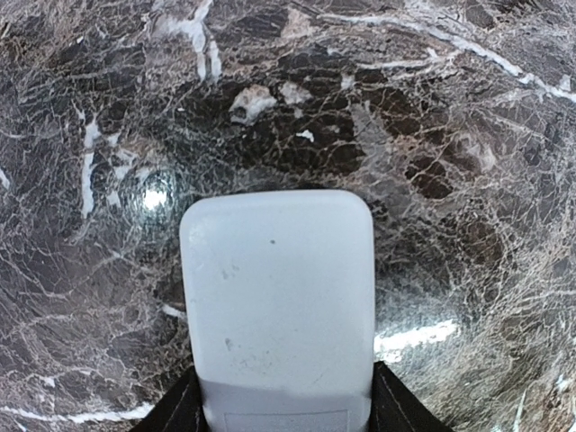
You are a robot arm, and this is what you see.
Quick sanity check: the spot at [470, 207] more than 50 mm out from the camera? Yes
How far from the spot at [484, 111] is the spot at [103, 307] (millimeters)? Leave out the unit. 175
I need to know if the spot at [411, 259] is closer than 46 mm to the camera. No
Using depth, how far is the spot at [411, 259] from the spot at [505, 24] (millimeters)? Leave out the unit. 120
